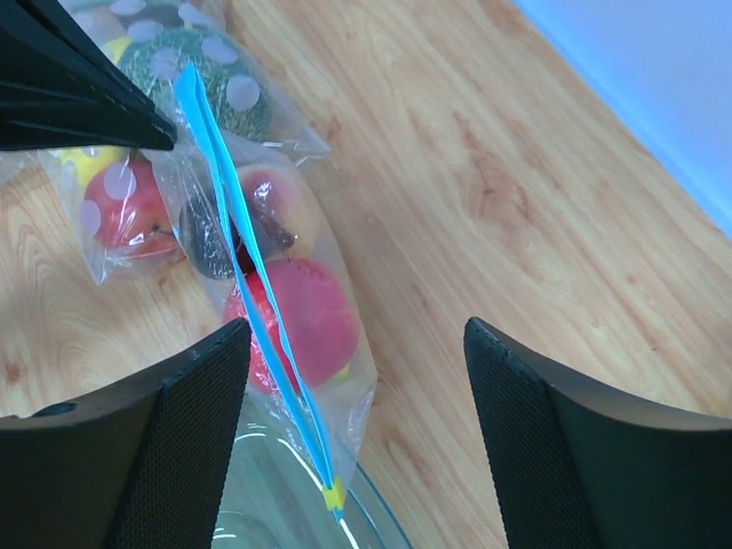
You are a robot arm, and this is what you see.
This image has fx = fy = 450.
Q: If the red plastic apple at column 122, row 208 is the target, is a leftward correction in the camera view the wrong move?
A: no
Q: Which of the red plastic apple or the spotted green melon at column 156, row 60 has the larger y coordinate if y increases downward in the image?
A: the red plastic apple
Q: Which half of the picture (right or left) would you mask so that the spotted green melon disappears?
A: left
